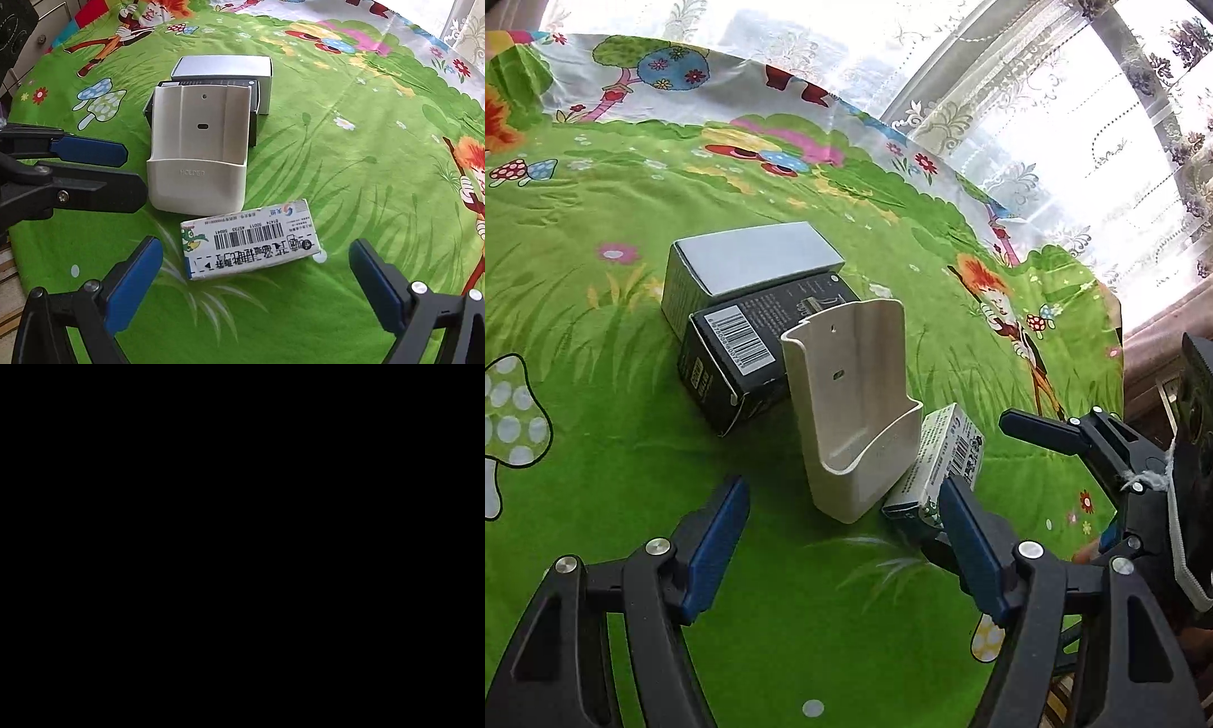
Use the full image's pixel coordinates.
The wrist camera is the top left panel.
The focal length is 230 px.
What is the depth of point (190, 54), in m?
0.263
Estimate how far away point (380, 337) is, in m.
0.105
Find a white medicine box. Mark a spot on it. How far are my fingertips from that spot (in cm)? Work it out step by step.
Where the fingertips would meet: at (258, 234), depth ≈ 12.9 cm
White medicine box: at (249, 242), depth ≈ 11.7 cm
Forward = object depth - fingertip depth = 11.7 - 12.9 = -1.2 cm
Right of the fingertips ≈ -0.5 cm
Down from the fingertips ≈ 0.1 cm
Straight-line distance = sqrt(forward^2 + right^2 + down^2) = sqrt((-1.2)^2 + (-0.5)^2 + 0.1^2) = 1.3 cm
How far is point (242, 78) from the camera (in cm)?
17.0
